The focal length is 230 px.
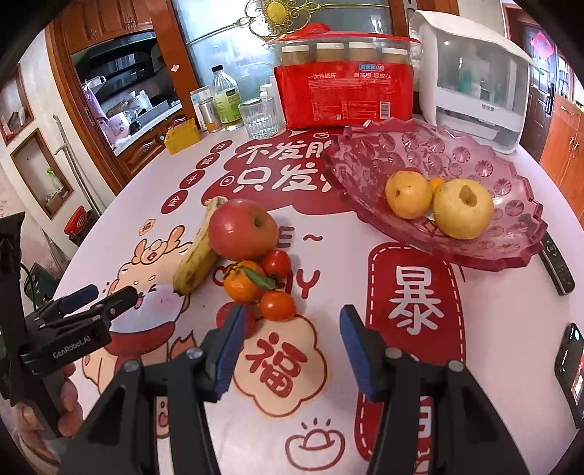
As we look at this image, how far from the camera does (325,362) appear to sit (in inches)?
6.46

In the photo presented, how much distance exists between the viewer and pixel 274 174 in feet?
1.129

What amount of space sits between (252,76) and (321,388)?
0.721 metres

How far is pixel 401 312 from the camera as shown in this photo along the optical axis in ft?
0.579

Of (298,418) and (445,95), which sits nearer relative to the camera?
(298,418)

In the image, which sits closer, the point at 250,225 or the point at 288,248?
the point at 250,225

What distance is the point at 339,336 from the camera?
0.576ft

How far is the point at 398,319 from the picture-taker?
173 millimetres

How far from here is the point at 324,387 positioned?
0.495 ft

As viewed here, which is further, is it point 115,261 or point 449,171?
point 115,261

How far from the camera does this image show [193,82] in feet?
1.690

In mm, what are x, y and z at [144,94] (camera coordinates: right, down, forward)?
(-1112, -1172, 1072)

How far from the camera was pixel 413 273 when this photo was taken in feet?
0.646

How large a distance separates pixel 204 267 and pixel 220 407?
0.465 ft

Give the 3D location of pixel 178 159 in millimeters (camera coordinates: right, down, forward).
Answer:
(-306, -246, 502)

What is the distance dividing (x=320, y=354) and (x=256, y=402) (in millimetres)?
67

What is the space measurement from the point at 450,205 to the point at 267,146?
1.195ft

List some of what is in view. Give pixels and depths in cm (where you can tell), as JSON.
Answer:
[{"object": "white appliance", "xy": [470, 73]}, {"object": "remote", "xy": [557, 263]}, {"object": "pink glass fruit plate", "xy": [474, 164]}, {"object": "leafy tangerine", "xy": [242, 282], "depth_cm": 18.9}, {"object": "red paper-cup pack", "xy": [345, 89], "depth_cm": 34.8}, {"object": "red apple", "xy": [242, 228], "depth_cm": 19.7}]
